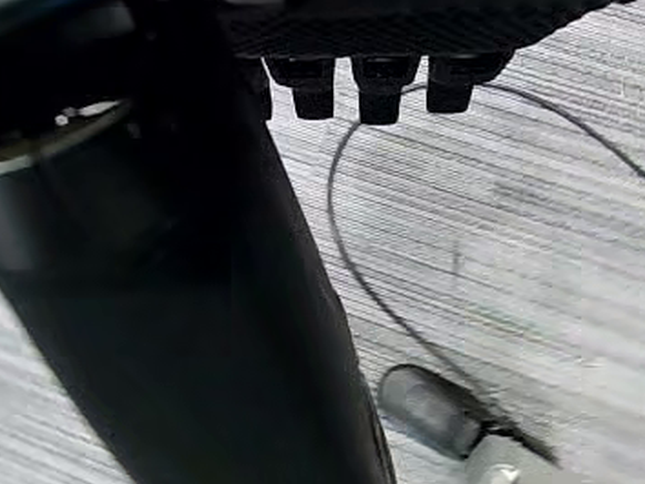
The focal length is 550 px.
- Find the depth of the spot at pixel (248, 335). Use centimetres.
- about 6.5 centimetres
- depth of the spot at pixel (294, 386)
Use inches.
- about 2.8 inches
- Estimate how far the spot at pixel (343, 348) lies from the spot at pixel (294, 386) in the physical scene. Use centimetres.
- about 1.2 centimetres
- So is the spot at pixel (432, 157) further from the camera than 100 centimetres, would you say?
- no
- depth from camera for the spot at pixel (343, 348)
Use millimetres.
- about 81 millimetres
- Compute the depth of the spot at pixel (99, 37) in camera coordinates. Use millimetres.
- about 53 millimetres
